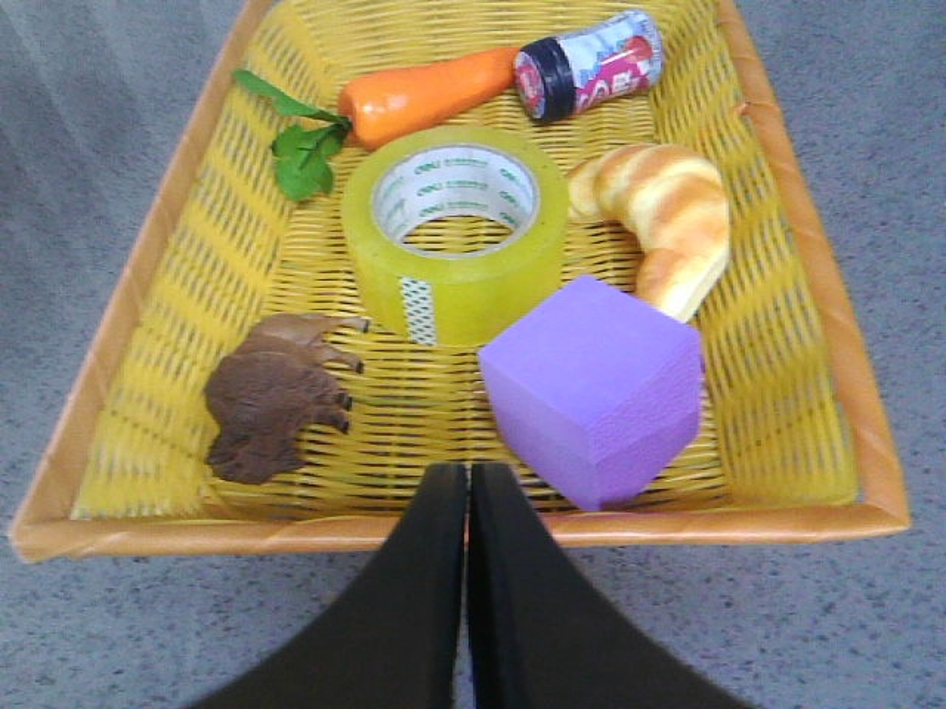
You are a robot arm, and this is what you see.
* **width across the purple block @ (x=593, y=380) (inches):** 3.1
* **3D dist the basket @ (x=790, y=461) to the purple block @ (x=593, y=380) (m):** 0.081
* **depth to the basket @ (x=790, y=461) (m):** 0.270
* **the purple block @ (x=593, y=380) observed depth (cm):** 25.8
